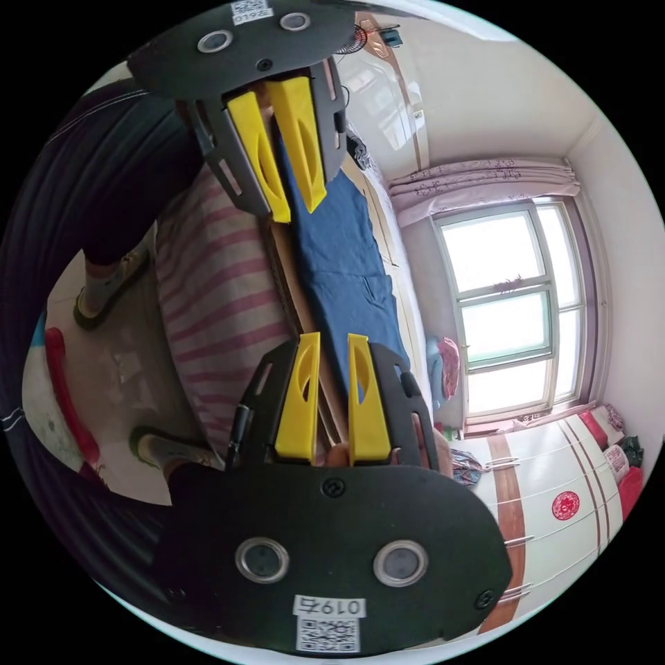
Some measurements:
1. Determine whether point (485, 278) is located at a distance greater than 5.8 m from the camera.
Nope
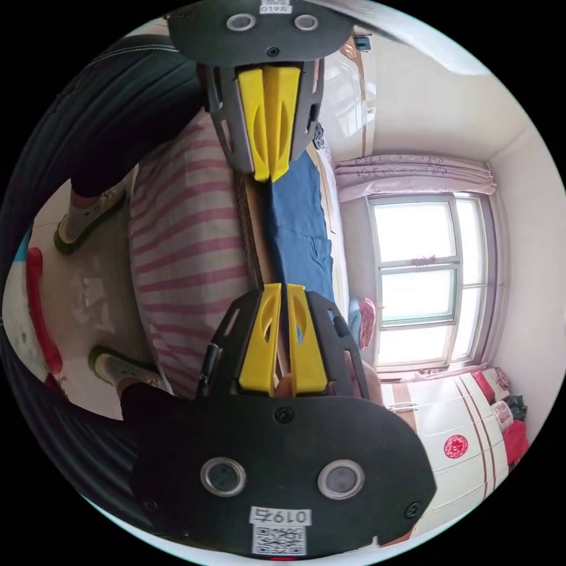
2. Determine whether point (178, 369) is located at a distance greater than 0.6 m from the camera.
Nope
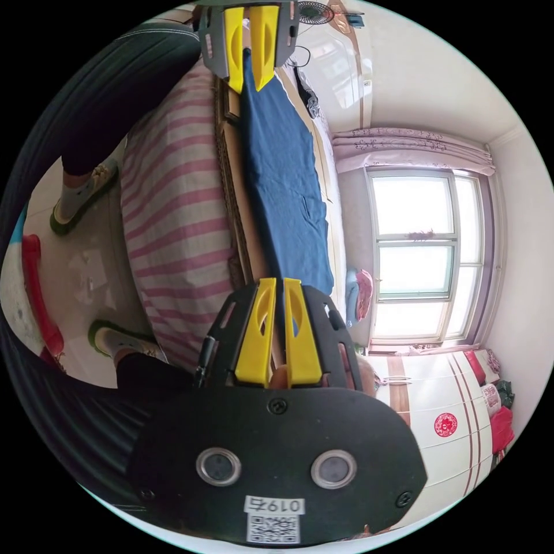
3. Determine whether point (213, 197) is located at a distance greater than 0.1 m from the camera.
Yep
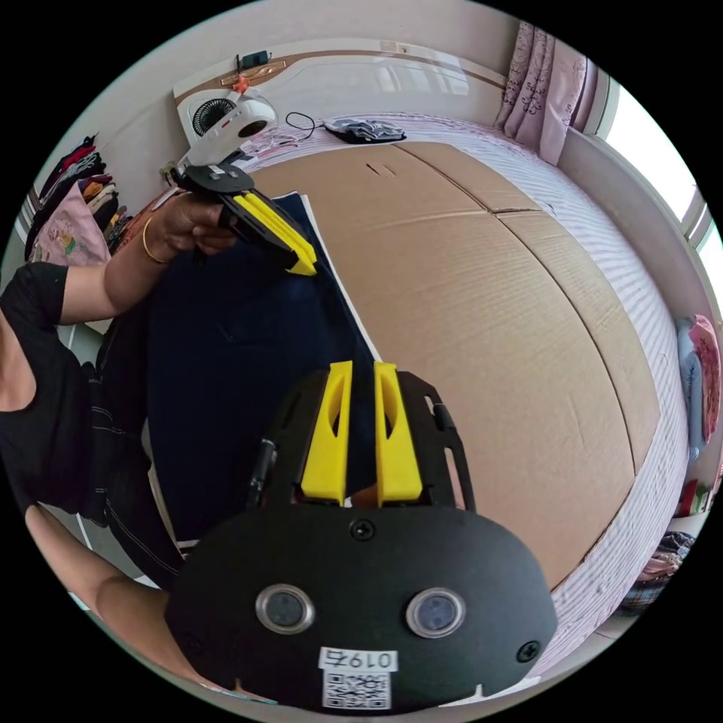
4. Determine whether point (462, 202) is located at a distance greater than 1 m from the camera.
Nope
